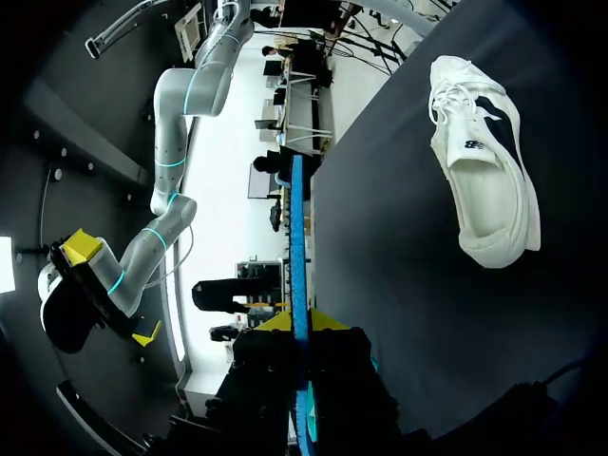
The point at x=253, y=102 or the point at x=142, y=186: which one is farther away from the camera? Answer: The point at x=253, y=102
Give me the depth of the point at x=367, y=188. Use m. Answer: 0.506 metres
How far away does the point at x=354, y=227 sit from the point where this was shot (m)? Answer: 0.581 metres
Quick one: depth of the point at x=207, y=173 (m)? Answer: 3.110 metres
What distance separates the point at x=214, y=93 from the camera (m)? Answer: 0.330 metres
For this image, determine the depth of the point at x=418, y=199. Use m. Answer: 0.317 metres
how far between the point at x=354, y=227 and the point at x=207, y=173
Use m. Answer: 3.271 metres
